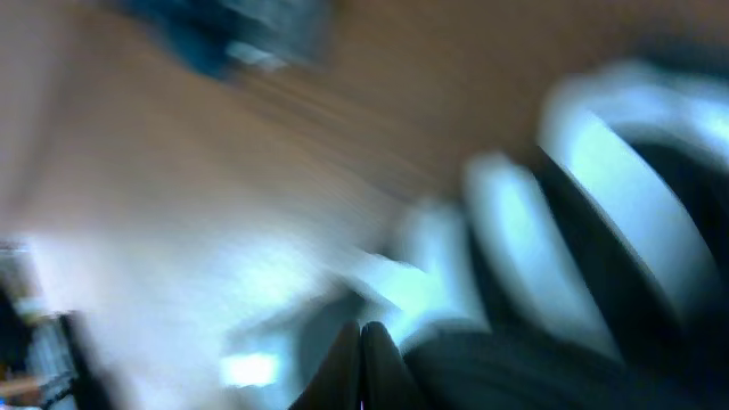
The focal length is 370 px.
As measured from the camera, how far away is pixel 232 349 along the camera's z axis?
0.817ft

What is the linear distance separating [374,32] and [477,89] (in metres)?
0.074

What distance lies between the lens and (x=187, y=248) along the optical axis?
293 mm

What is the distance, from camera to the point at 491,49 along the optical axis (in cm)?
16.8

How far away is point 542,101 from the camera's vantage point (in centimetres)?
15.3

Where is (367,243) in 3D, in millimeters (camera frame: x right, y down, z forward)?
(3, 21, 195)

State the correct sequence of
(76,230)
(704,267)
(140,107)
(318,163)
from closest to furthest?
1. (704,267)
2. (318,163)
3. (140,107)
4. (76,230)

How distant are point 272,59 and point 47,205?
45.2 cm

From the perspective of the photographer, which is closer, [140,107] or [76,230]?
[140,107]

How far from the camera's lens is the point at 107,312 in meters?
0.364

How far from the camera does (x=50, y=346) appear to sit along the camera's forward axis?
398mm

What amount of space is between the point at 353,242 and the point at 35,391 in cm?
41.4

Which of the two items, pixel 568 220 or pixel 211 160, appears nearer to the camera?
pixel 568 220

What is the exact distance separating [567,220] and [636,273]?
2.6 cm

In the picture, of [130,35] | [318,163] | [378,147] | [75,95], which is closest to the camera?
[378,147]

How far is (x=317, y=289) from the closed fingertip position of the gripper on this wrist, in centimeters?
12.1

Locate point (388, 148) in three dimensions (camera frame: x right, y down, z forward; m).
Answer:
(0.014, -0.029, 0.194)

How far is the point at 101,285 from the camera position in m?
0.378

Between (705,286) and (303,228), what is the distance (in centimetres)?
17.8

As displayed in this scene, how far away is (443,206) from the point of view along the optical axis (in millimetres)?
173

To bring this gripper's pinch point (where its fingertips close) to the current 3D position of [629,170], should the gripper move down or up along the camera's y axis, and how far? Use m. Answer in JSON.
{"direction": "up", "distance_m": 0.046}

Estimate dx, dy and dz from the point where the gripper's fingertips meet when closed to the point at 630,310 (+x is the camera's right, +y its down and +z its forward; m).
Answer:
(0.086, -0.001, 0.021)

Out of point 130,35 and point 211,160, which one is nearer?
point 211,160

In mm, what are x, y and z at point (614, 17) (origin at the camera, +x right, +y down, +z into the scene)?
(98, -72, 141)

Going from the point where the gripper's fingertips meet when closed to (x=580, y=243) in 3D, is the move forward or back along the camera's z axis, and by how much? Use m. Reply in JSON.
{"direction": "forward", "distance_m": 0.032}

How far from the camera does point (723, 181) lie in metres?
0.106

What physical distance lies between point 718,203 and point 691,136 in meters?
0.021
